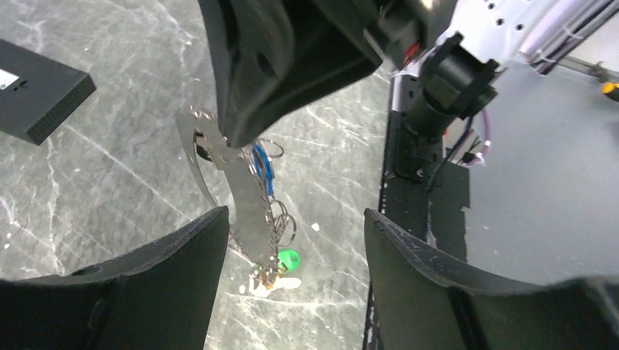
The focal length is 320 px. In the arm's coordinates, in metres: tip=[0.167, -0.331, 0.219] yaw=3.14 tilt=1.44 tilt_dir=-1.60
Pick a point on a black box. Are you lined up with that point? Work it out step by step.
Black box: pixel (46, 87)
Spot straight below the gripper: (266, 297)
Gap right in the image ≈ -0.272 m
Gap up in the image ≈ 0.210 m
Image right, in the arm's axes = (cos(yaw), sin(yaw)) = (cos(3.14), sin(3.14)) = (-1.000, 0.002)
Image up, in the arm's axes = (-sin(yaw), cos(yaw)) = (-0.002, -1.000)
Move = gap right × image right + gap up × image up = -0.272 × (-1.000, 0.002) + 0.210 × (-0.002, -1.000) = (0.272, -0.211) m
Goal = tip + move = (0.167, -0.331) + (0.272, -0.211) = (0.439, -0.542) m
Length of the move = √(0.272² + (-0.211)²) = 0.344 m
Lined up (within 0.02 m)? 0.344 ≥ 0.02, so no
